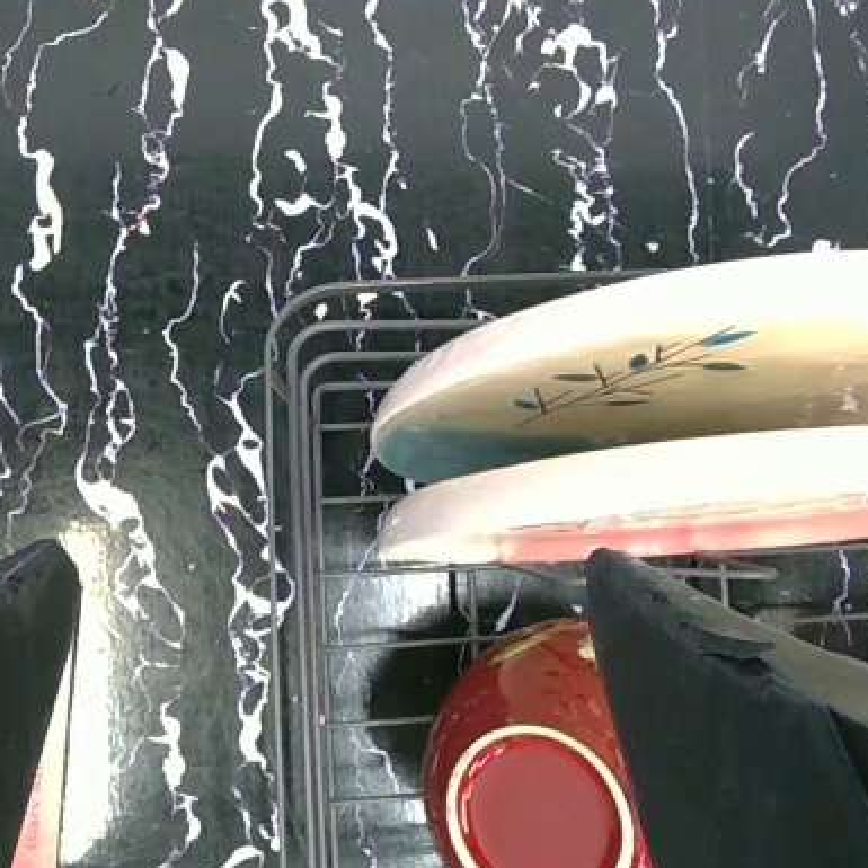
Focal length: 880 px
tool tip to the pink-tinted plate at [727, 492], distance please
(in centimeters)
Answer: 9.0
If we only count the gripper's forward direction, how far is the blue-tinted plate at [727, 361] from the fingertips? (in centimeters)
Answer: 8.9
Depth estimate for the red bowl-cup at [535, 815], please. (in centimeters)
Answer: 27.1
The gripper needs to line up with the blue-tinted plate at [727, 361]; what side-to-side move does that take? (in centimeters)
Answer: right by 10.3
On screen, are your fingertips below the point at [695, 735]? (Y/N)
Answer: N.
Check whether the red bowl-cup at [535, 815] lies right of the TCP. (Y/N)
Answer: Y.
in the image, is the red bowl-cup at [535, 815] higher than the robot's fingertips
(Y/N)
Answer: N.
